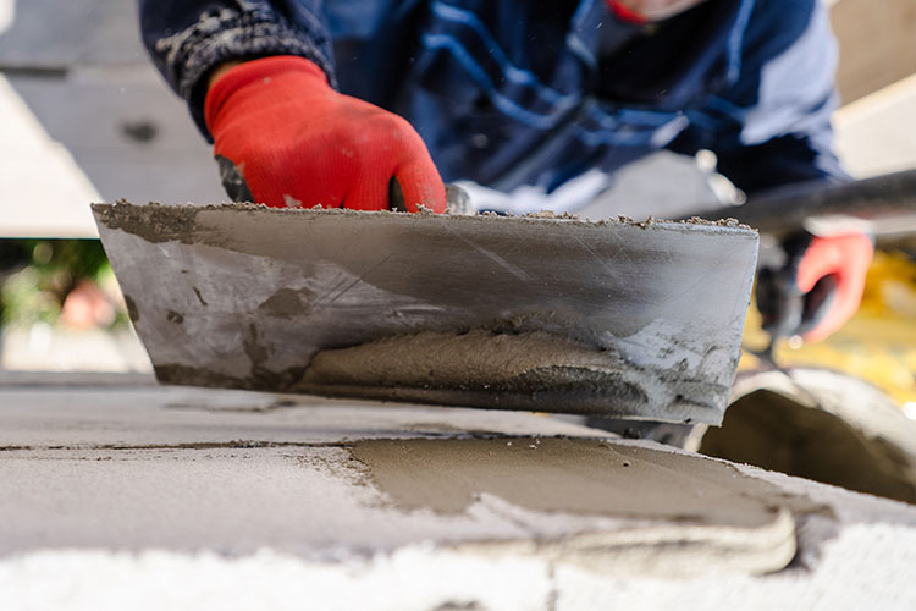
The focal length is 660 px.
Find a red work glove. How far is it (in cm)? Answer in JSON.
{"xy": [312, 142], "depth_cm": 32.3}
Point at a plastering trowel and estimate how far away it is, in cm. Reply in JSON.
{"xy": [440, 306], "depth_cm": 27.6}
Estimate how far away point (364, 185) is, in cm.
32.6
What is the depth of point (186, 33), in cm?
37.8
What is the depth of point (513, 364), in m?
0.273
